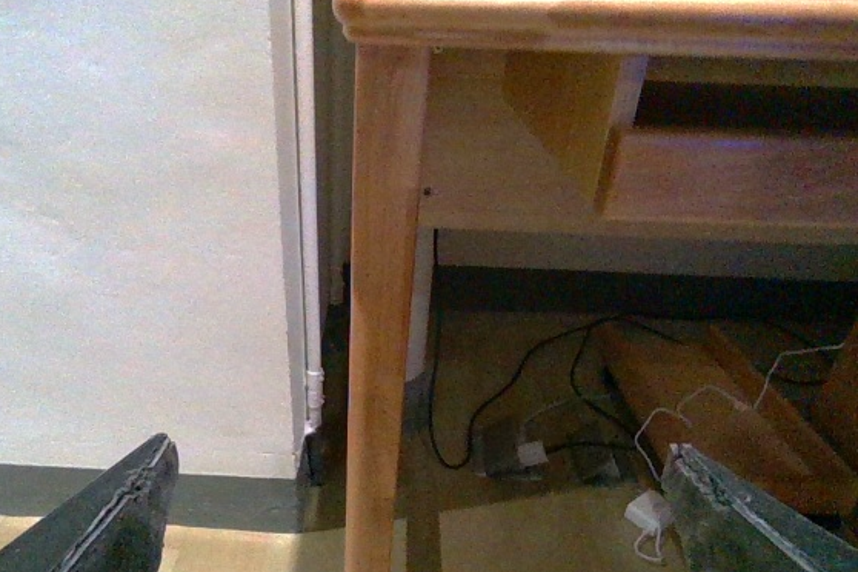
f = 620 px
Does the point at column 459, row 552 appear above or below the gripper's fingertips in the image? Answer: below
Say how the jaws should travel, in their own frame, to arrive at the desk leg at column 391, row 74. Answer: 0.005 m right, 0.028 m up and 0.254 m forward
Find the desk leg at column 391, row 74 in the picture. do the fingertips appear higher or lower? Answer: lower
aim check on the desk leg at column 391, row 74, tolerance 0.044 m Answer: yes
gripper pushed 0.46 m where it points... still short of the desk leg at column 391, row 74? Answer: no
